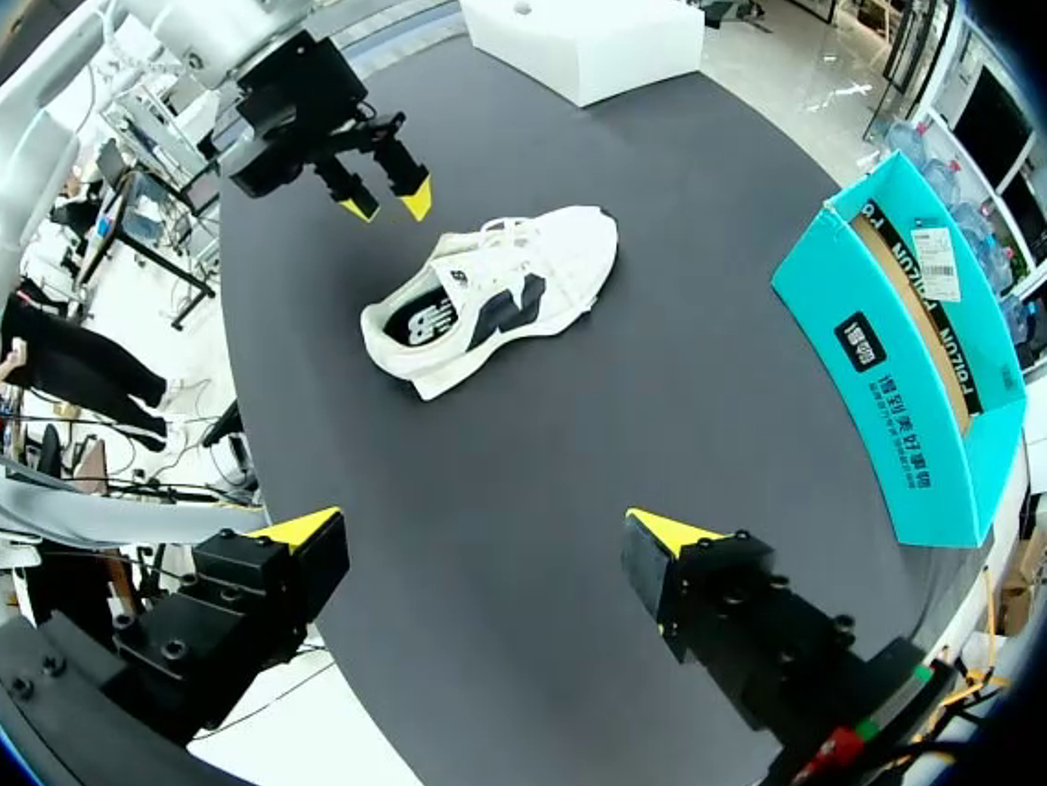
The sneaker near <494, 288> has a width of 11.8 centimetres.
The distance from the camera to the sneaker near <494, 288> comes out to 33.9 centimetres.
